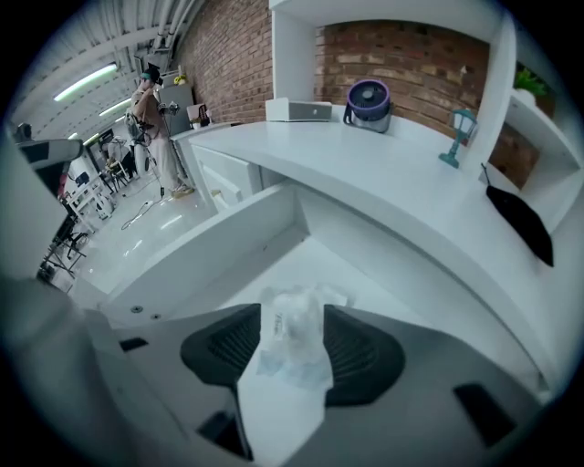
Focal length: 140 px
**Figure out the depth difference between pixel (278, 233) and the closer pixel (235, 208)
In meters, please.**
0.073

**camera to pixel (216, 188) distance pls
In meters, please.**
0.340

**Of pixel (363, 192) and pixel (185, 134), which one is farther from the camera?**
pixel (185, 134)

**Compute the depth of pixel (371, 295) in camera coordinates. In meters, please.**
0.155

